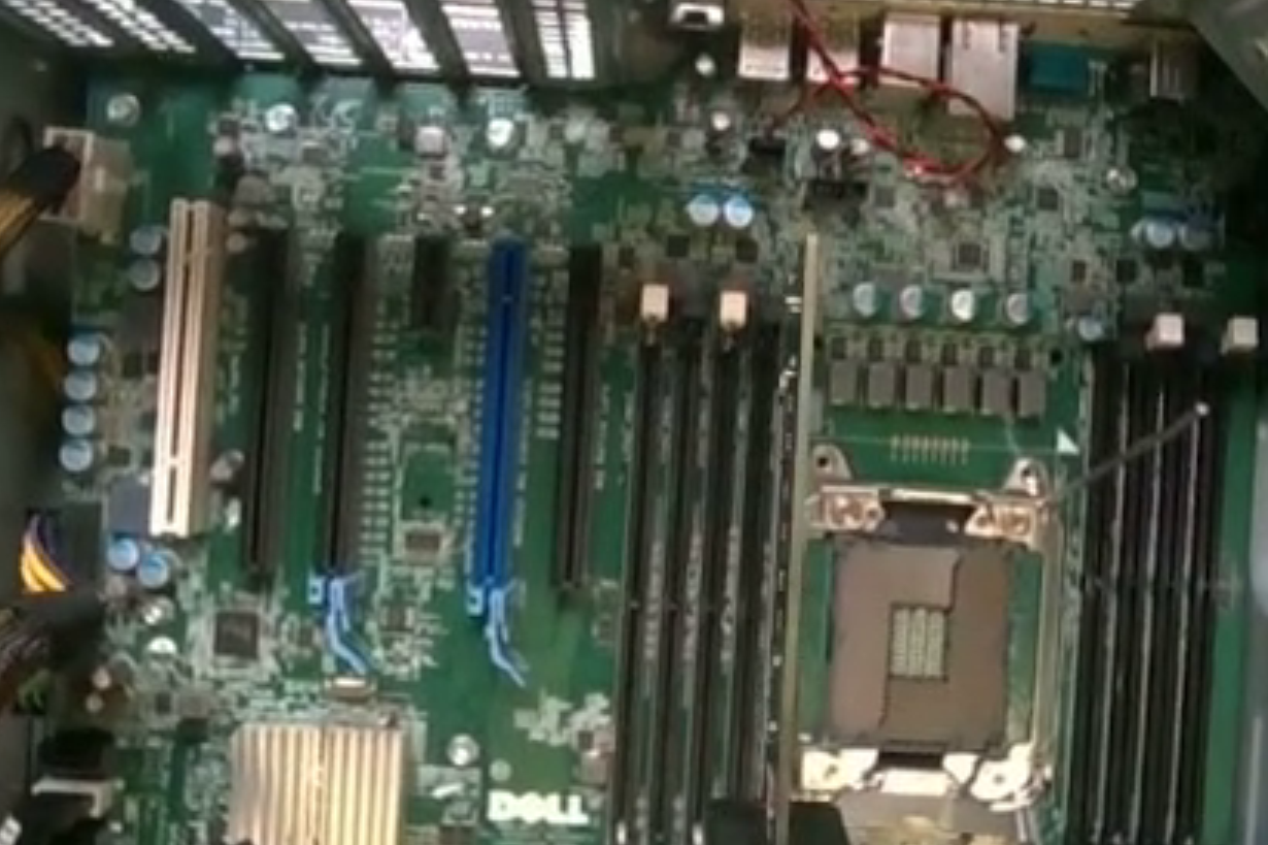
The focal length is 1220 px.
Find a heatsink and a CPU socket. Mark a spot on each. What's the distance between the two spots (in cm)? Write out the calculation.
Heatsink: at (323, 806), depth ≈ 31.7 cm
CPU socket: at (913, 636), depth ≈ 33.1 cm
Difference across the image ≈ 16.2 cm
Depth difference = 33.1 − 31.7 = 1.4 cm
Straight-line distance = √(difference across the image² + depth difference²) = √(16.2² + 1.4²) = 16.3 cm
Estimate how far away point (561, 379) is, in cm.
32.8
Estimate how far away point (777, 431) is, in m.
0.33
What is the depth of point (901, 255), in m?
0.33
